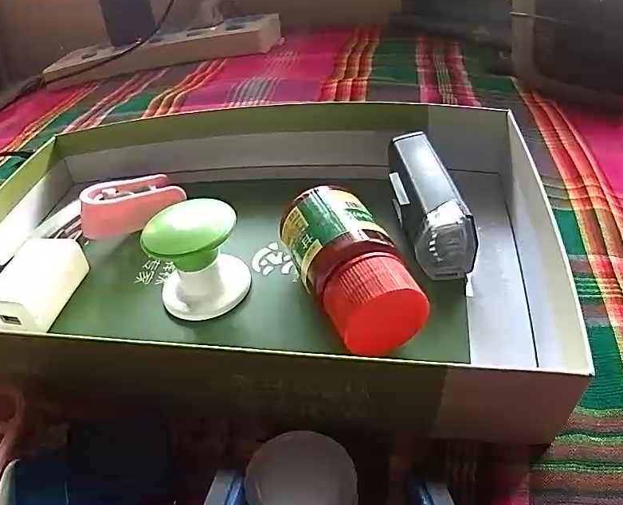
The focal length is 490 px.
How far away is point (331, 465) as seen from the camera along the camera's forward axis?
11.2cm

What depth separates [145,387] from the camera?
130 mm

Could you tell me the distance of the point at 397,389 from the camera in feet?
0.37

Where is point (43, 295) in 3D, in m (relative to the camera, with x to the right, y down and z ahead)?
(-0.102, 0.012, 0.168)

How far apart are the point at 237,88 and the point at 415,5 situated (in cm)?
24.7

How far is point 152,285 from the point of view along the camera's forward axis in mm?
187

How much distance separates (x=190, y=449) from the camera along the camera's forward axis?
0.434ft

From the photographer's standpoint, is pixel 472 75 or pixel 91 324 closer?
pixel 91 324

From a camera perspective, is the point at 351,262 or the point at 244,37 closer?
the point at 351,262

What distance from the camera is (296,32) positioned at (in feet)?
1.62

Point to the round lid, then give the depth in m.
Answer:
(300, 490), 0.106 m

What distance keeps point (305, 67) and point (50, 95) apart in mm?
283

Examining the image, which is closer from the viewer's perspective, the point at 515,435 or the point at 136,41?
the point at 515,435

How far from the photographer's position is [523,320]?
157 millimetres

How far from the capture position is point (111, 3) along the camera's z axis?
17.10 inches

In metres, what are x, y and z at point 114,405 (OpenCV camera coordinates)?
(-0.063, 0.046, 0.141)

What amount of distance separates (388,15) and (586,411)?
47.8cm

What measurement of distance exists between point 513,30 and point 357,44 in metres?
0.16
